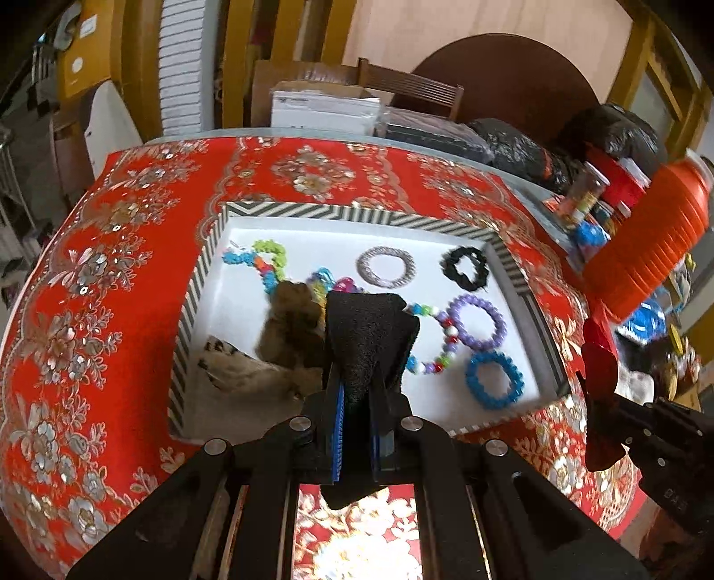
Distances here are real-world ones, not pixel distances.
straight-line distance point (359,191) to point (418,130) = 36.0cm
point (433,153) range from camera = 55.8cm
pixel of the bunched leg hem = not in this picture
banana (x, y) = not in view
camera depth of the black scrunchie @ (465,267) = 31.5cm
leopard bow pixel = (241,366)
